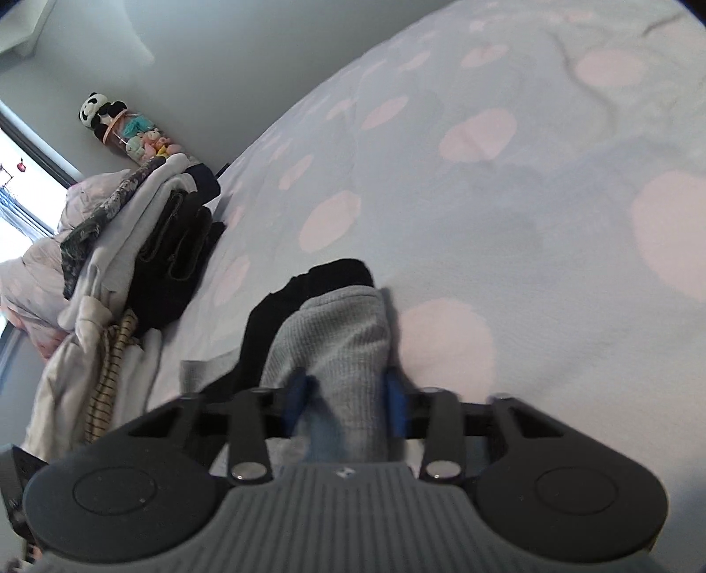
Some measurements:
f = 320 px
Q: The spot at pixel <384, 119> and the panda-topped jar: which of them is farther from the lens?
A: the panda-topped jar
